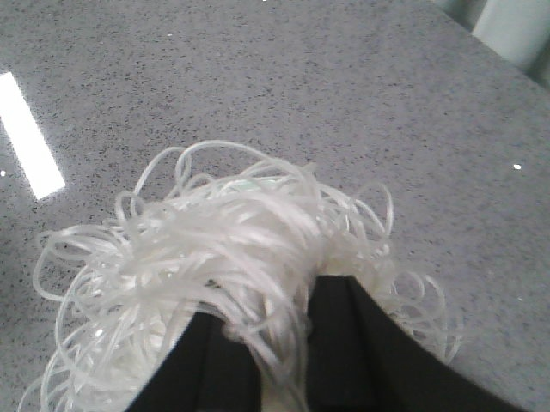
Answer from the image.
pixel of the vermicelli: <224, 275>
point <453, 321> observed depth: 340 mm
point <313, 28> z distance from camera: 506 mm
